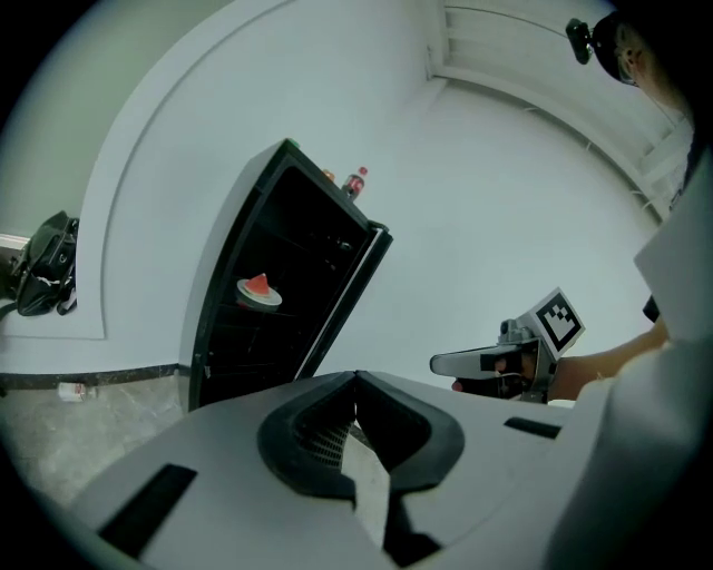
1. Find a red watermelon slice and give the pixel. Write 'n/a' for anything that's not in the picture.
(259, 291)
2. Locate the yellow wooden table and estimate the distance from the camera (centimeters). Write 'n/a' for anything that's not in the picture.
n/a
